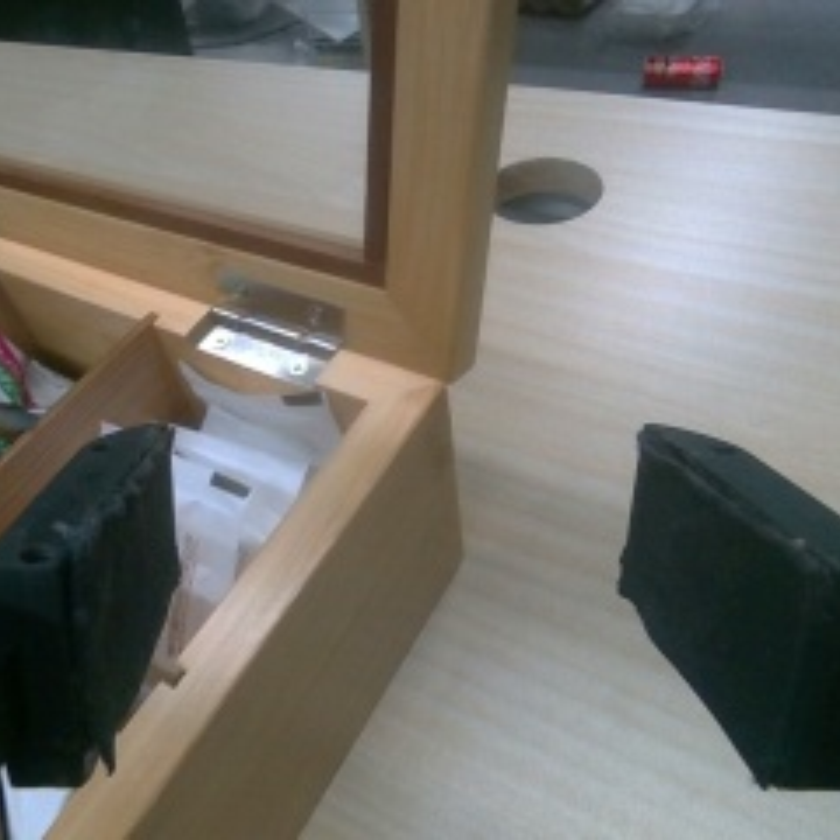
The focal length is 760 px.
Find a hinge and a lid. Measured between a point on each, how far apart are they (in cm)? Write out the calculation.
Hinge: pixel (274, 330), depth ≈ 18.5 cm
Lid: pixel (194, 169), depth ≈ 19.5 cm
Offset across the image ≈ 4.8 cm
Depth offset = 19.5 - 18.5 = 1.0 cm
Straight-line distance = √(offset across the image² + depth offset²) = √(4.8² + 1.0²) = 4.9 cm
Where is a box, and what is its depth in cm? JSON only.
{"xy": [292, 281], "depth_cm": 17.8}
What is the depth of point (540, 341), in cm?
26.9
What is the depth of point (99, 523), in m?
0.07
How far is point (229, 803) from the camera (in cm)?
14.2
